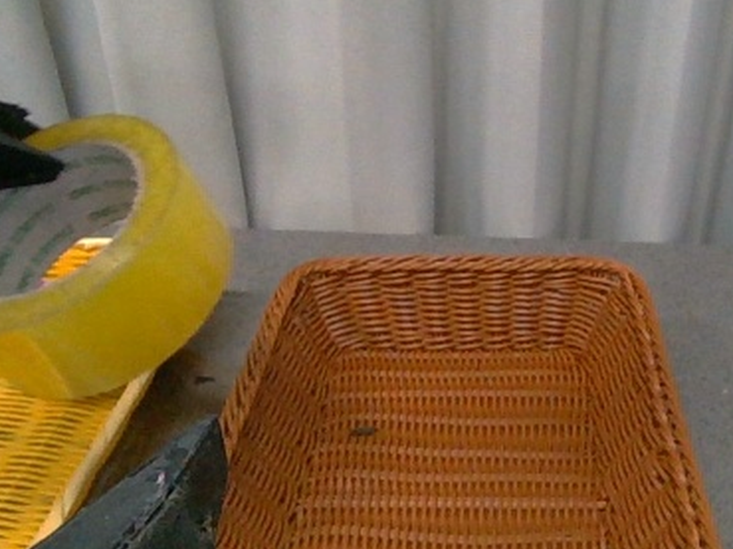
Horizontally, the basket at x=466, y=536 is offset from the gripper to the left.
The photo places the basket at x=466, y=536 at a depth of 414mm.
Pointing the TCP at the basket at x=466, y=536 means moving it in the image down.
